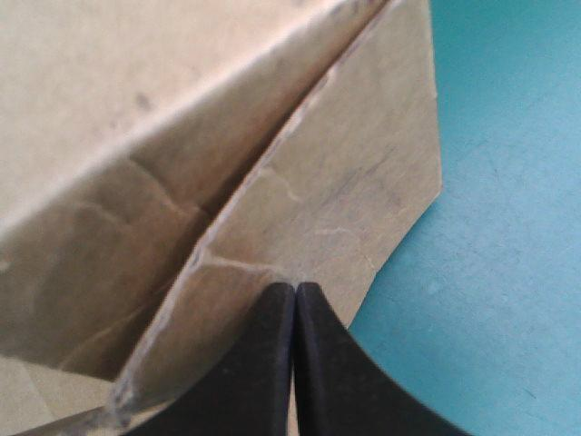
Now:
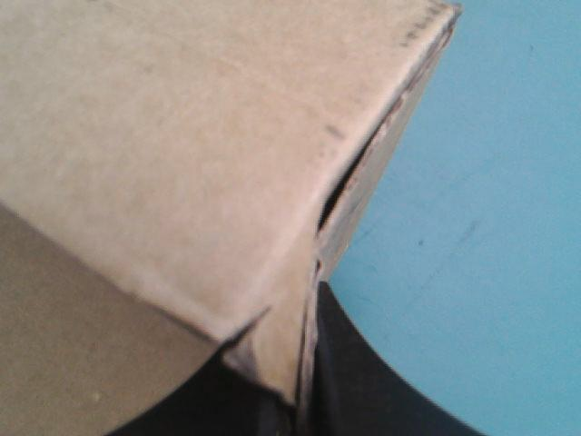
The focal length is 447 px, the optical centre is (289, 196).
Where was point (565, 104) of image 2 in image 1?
out of view
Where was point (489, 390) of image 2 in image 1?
out of view
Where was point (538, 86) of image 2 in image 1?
out of view
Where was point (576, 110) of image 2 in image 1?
out of view
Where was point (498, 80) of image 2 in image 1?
out of view
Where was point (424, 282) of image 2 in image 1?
out of view
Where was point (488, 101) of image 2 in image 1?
out of view
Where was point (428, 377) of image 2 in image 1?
out of view
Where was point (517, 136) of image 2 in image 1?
out of view
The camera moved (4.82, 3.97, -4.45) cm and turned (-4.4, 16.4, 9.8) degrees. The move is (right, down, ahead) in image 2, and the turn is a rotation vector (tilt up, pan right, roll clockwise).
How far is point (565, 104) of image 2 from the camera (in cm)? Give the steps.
Match in image 1: out of view, so can't triangulate
Depth ≈ 32.3 cm
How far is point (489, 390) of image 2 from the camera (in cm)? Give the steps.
Match in image 1: out of view, so can't triangulate
Depth ≈ 29.9 cm
